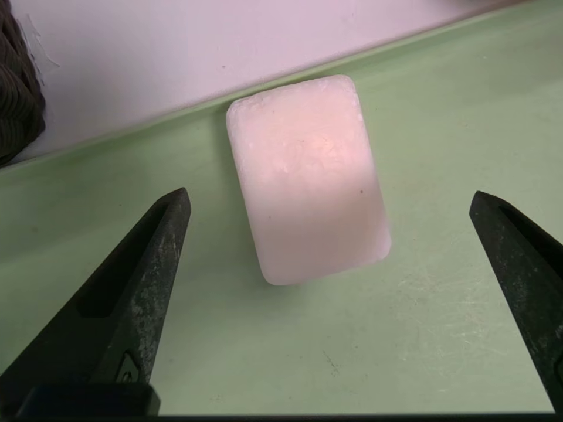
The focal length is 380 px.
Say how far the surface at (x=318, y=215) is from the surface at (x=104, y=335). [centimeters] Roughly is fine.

11 centimetres

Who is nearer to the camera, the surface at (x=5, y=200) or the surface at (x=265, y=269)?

the surface at (x=265, y=269)

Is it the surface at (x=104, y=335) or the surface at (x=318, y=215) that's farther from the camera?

the surface at (x=318, y=215)

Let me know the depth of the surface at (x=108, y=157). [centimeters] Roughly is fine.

20 centimetres

